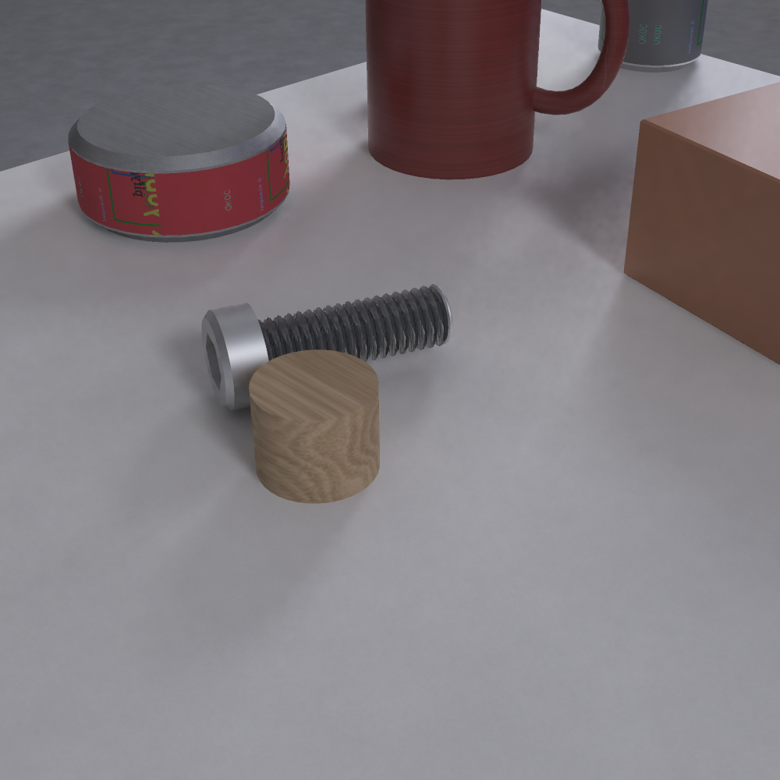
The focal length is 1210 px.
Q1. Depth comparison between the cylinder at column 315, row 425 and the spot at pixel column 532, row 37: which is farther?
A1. spot at pixel column 532, row 37

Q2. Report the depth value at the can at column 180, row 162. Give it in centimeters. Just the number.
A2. 44.2

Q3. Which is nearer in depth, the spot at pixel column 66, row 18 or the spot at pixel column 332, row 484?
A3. spot at pixel column 332, row 484

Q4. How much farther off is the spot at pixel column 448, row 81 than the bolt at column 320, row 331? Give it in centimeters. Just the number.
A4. 12.2

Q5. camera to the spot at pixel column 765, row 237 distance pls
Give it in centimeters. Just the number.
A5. 37.3

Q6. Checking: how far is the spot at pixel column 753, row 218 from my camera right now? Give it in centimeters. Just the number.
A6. 37.5

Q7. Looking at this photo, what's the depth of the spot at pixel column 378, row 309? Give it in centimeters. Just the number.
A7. 36.9

